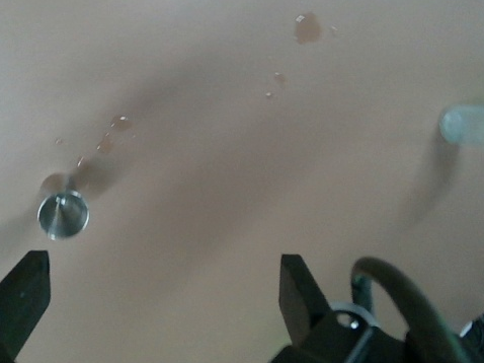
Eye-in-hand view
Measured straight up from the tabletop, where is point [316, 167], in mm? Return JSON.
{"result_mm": 0}

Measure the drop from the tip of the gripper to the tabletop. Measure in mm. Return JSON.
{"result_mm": 359}

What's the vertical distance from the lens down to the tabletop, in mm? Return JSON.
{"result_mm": 512}

